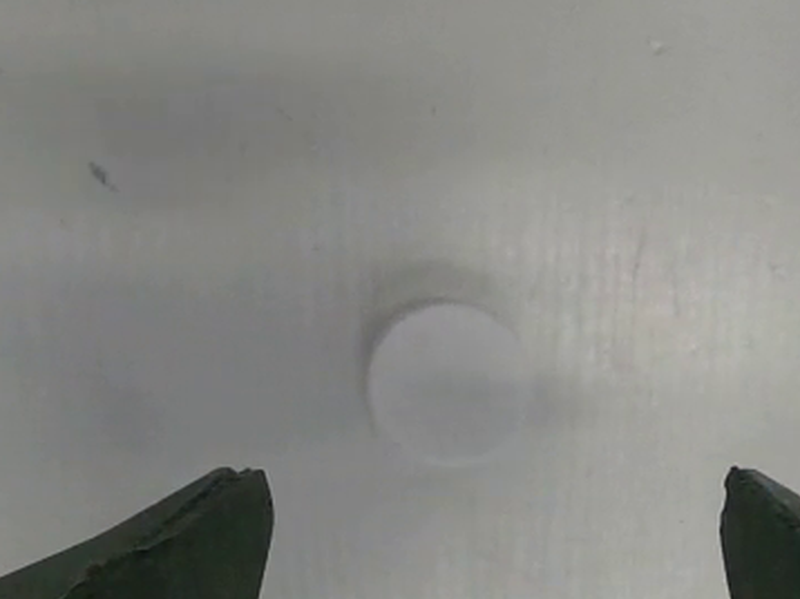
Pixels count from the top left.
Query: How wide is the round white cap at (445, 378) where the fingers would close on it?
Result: 4 cm.
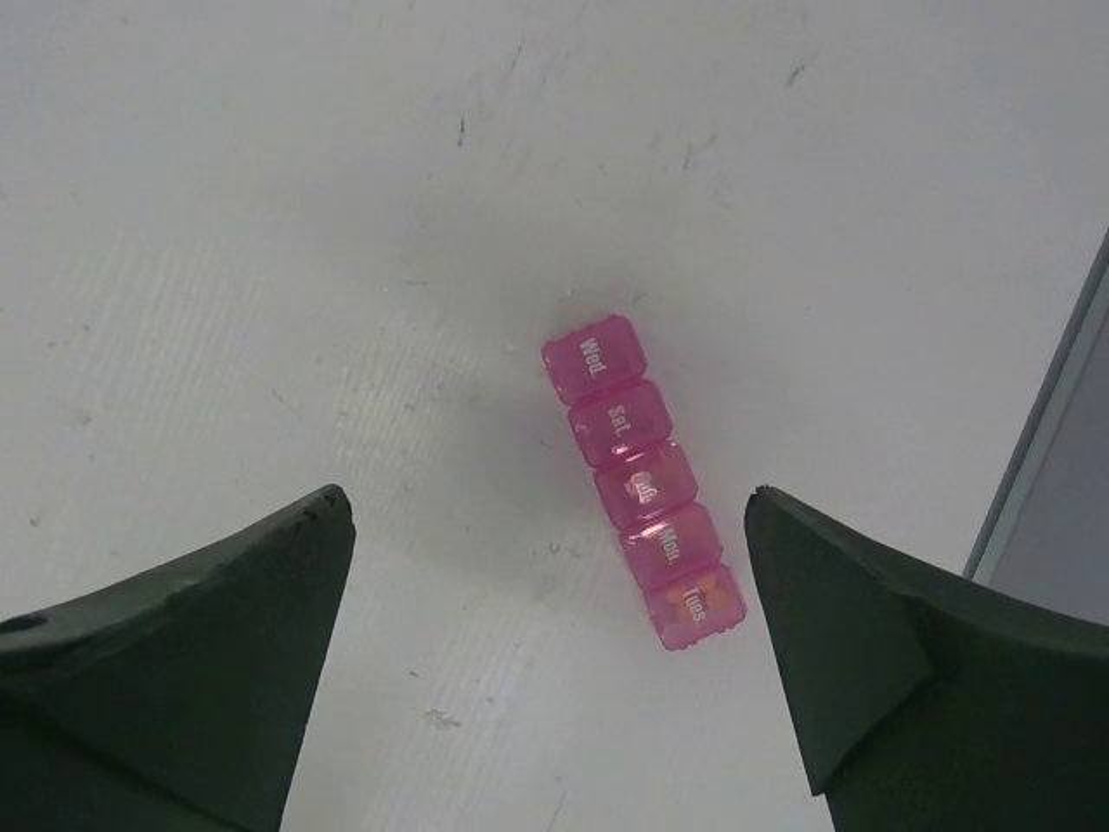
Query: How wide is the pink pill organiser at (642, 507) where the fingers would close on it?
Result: 4 cm.
